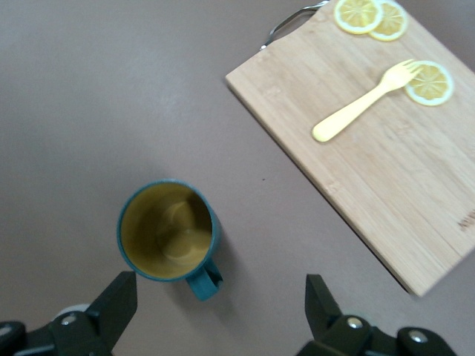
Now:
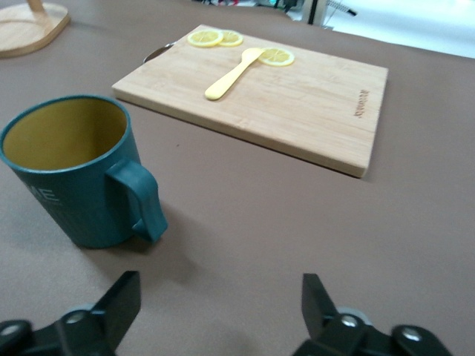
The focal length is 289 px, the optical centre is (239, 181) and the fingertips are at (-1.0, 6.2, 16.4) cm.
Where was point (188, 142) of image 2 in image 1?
[276, 179]
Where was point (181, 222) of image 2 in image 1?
[237, 266]
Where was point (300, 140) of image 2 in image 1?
[375, 234]
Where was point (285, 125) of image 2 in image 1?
[372, 208]
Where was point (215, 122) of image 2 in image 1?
[308, 172]
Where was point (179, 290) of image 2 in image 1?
[215, 320]
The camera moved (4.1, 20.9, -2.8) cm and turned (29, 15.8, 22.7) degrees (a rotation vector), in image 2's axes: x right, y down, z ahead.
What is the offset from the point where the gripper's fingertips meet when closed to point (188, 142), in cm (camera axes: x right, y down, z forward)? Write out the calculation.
Match in image 1: (276, 179)
Lens distortion: small
Without the rotation = (276, 179) rotated by (-29, -15.8, -22.7) degrees = (224, 335)
Disparity in y = 335 − 142 = 193 px
Pixels from centre = 335 − 181 = 154 px
Depth = (focal length × move down − pixels from centre × move ahead) ÷ disparity = (289 × 20.9 − 154 × (-2.8)) ÷ 193 = (6040.1 − (-431.2)) ÷ 193 = 6471.3 ÷ 193 = 33.5 cm
Right of the camera = (x − centre x) × depth ÷ focal length = (188 − 239) × 33.5 ÷ 289 = -5.9 cm
Down from the camera = (y − centre y) × depth ÷ focal length = (142 − 181) × 33.5 ÷ 289 = -4.5 cm
From the fingertips = (right, down, depth) − fingertips = (-5.9, -4.5, 33.5) − (-1.0, 6.2, 16.4) = (-4.9, -10.7, 17.1) cm
Is that point where the fingertips would close? no
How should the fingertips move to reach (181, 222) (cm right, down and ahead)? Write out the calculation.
Match in image 1: (237, 266)
Lens distortion: small
Without the rotation = (237, 266) rotated by (-29, -15.8, -22.7) degrees = (224, 486)
Disparity in y = 486 − 222 = 264 px
Pixels from centre = 486 − 181 = 305 px
Depth = (focal length × move down − pixels from centre × move ahead) ÷ disparity = (289 × 20.9 − 305 × (-2.8)) ÷ 264 = (6040.1 − (-854)) ÷ 264 = 6894.1 ÷ 264 = 26.1 cm
Right of the camera = (x − centre x) × depth ÷ focal length = (181 − 239) × 26.1 ÷ 289 = -5.2 cm
Down from the camera = (y − centre y) × depth ÷ focal length = (222 − 181) × 26.1 ÷ 289 = 3.7 cm
From the fingertips = (right, down, depth) − fingertips = (-5.2, 3.7, 26.1) − (-1.0, 6.2, 16.4) = (-4.2, -2.5, 9.7) cm
Is that point where the fingertips would close? no
